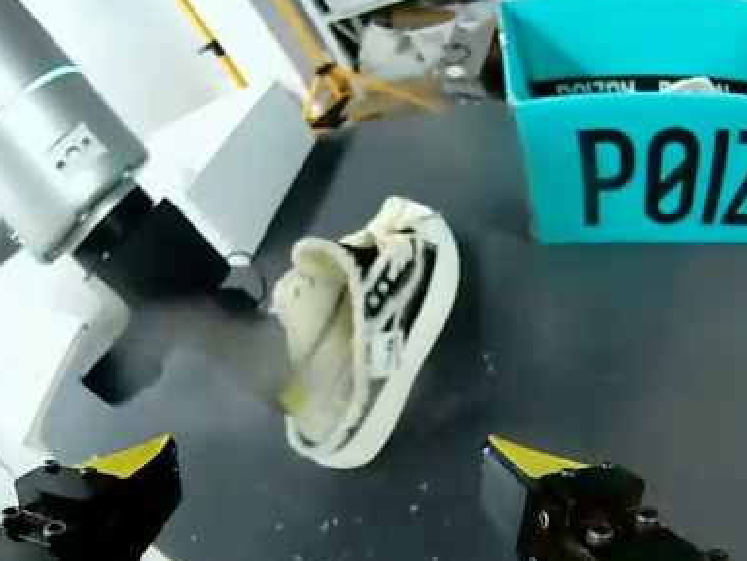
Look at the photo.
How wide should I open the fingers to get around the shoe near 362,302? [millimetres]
140

